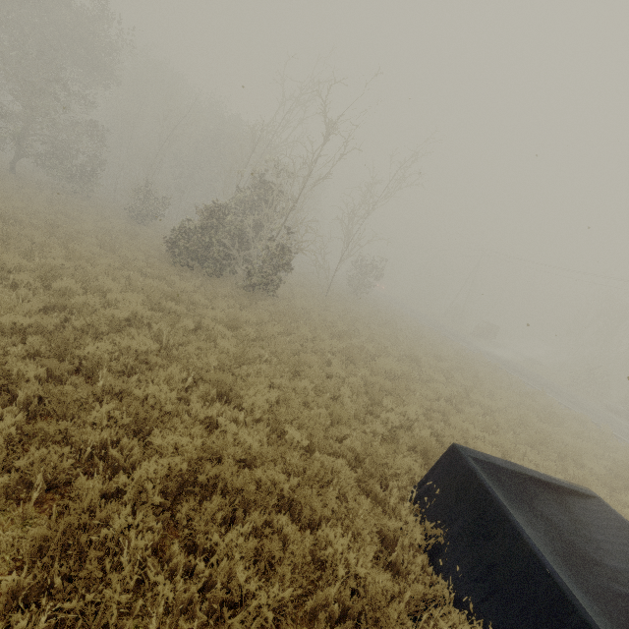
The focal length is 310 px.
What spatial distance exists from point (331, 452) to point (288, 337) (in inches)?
219

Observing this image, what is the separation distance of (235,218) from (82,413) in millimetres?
13895

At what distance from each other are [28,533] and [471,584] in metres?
4.94

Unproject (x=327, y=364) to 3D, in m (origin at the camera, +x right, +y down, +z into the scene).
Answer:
(0.47, 1.77, 11.22)

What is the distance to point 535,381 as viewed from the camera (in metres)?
22.9

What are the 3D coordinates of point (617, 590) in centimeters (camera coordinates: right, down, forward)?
(387, 352, 402)

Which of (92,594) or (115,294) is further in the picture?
(115,294)

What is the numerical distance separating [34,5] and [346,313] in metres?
25.3

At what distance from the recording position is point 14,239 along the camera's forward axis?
977 centimetres

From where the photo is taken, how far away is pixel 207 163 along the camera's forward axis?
33.9 meters

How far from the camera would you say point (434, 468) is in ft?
18.0

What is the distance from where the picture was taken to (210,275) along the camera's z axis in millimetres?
15484

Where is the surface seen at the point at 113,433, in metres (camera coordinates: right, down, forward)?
(-2.84, 1.69, 4.44)

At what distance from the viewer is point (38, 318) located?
6.16 meters

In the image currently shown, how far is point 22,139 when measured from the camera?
2267 centimetres

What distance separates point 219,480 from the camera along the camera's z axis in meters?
4.35

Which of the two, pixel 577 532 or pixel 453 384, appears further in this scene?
pixel 453 384

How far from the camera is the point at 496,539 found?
394 cm

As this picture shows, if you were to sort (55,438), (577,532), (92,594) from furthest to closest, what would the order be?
(577,532), (55,438), (92,594)

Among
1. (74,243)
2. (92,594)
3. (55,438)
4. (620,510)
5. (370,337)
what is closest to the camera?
(92,594)

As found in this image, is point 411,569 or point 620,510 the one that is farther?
point 620,510
